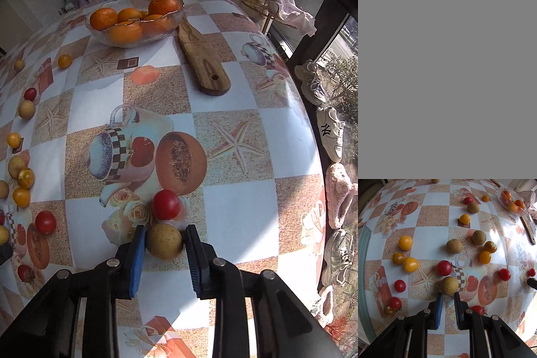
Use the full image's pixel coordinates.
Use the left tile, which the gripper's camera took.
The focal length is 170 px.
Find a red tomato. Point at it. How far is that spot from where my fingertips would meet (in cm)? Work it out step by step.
Where the fingertips would meet: at (166, 234), depth ≈ 12.9 cm
Red tomato: at (166, 204), depth ≈ 11.7 cm
Forward = object depth − fingertip depth = 11.7 − 12.9 = -1.2 cm
Right of the fingertips ≈ 0.0 cm
Down from the fingertips ≈ -2.5 cm
Distance = √(forward² + right² + down²) = √((-1.2)² + 0.0² + (-2.5)²) = 2.8 cm
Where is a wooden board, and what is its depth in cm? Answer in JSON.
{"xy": [202, 63], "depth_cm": 13.5}
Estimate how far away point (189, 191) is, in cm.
13.3
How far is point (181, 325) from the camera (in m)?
0.120
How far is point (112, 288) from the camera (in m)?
0.061
